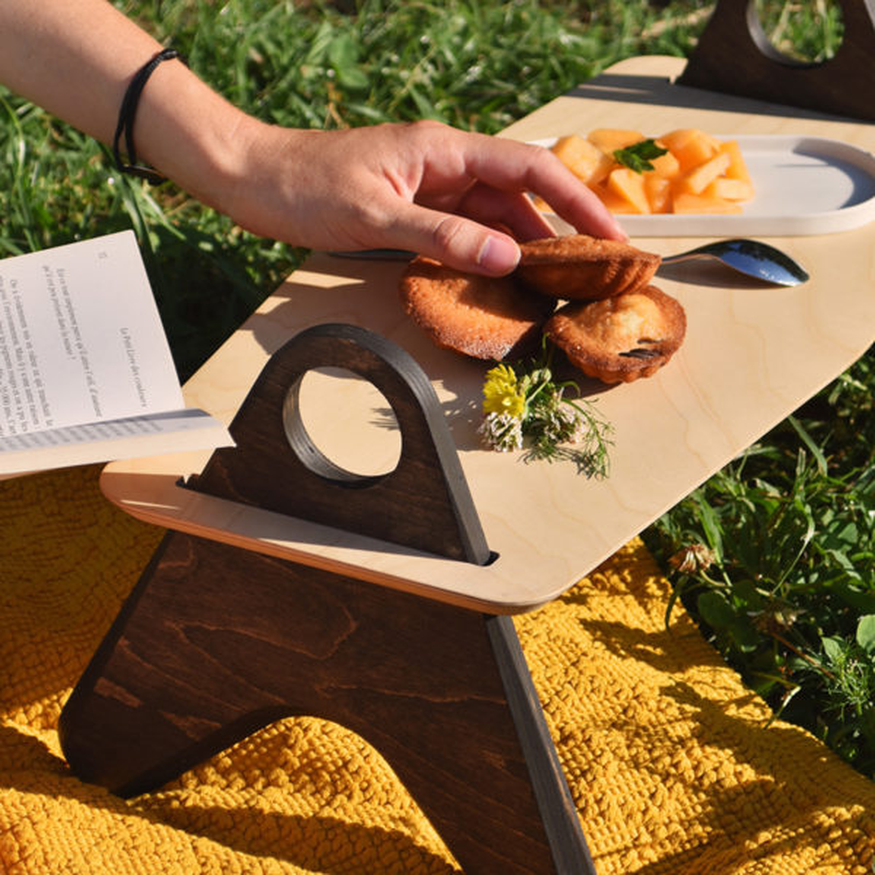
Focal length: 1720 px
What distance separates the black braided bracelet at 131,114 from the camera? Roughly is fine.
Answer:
75cm
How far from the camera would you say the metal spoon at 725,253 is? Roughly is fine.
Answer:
72cm
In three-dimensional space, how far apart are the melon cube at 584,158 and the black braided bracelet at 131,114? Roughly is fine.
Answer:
20cm
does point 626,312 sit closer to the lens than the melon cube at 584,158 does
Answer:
yes
